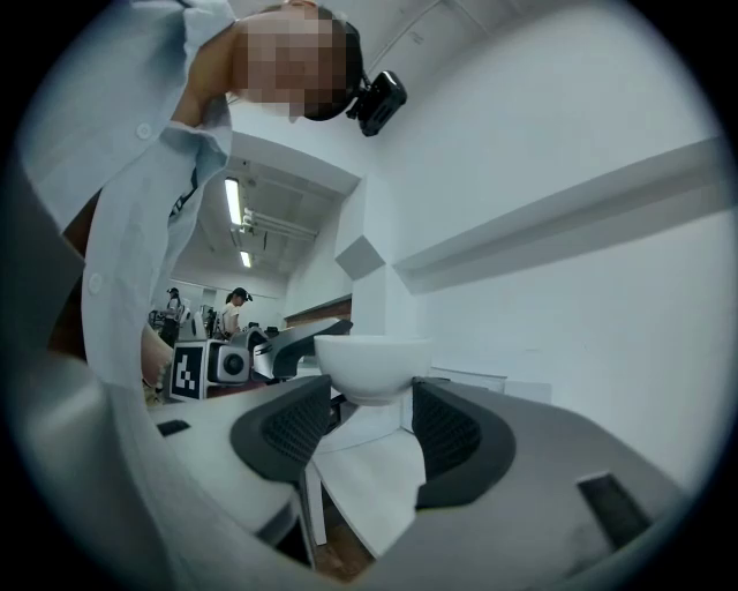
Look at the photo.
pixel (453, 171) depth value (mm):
635
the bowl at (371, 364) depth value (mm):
91
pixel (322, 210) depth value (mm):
2748
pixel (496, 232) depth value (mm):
549
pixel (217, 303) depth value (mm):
4221
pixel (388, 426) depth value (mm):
472
